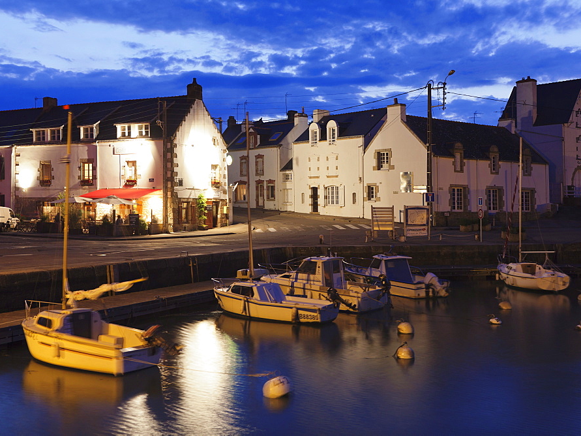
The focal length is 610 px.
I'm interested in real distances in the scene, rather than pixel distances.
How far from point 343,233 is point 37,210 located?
2596 cm

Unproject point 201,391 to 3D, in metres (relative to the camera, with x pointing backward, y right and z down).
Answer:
(-15.49, -2.27, 4.42)

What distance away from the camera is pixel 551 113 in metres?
56.5

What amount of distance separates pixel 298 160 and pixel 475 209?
57.8ft

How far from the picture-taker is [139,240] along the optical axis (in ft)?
129

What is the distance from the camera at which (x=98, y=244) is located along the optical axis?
36285mm

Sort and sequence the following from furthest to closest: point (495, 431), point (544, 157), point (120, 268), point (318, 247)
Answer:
point (544, 157) → point (318, 247) → point (120, 268) → point (495, 431)

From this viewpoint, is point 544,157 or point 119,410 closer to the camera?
point 119,410

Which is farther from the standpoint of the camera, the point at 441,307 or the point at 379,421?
the point at 441,307

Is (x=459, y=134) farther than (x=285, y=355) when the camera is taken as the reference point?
Yes

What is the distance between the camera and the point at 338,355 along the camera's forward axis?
1904 centimetres

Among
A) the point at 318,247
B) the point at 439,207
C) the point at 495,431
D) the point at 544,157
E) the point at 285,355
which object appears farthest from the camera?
the point at 544,157

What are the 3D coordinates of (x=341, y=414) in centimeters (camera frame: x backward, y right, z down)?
(-1391, 116, 448)

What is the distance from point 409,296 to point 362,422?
15780mm

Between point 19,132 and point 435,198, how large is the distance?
118 ft

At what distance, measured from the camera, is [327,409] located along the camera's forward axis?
1423 centimetres

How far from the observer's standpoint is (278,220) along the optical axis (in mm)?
52118

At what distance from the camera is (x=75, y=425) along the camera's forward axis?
1319 centimetres

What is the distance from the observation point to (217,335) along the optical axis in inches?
838

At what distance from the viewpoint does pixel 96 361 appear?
52.1 feet

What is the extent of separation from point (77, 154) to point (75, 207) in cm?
472

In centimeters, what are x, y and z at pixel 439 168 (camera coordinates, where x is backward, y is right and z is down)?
(-4734, 1157, -381)

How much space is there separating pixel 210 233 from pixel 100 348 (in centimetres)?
2858
